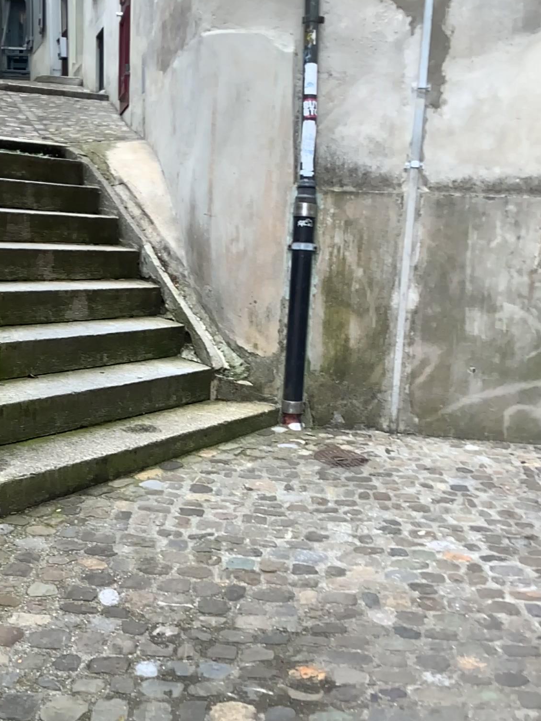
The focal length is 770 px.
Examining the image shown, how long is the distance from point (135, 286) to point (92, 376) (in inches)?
39.3

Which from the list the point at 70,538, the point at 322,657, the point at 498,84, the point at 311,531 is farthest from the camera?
the point at 498,84

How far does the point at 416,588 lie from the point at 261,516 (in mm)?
720

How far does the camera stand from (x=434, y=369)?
4078 mm

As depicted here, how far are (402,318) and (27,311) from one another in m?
1.95

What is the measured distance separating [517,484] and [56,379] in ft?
7.14

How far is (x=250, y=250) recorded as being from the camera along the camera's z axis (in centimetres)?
415

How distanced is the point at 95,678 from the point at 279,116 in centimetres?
299

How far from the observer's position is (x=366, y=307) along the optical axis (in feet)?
13.4

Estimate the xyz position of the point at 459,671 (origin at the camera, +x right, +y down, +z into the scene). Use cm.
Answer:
(52, 86, 208)

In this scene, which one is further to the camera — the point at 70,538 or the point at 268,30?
the point at 268,30

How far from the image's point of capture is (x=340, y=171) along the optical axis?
408 centimetres

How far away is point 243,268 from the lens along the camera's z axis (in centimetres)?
418

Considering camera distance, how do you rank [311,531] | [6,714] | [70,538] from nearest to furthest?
[6,714], [70,538], [311,531]

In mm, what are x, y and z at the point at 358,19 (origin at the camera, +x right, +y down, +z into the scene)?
(455, -1753, 3997)

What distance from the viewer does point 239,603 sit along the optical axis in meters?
2.37

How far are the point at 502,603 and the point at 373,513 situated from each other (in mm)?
737

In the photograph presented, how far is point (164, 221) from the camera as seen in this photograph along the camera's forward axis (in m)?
4.91

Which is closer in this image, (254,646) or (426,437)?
(254,646)

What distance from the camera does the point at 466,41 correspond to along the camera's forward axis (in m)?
3.98

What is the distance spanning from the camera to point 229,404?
4015 mm

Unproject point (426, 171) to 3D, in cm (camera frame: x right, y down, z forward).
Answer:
(82, -99, 403)

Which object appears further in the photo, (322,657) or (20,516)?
(20,516)
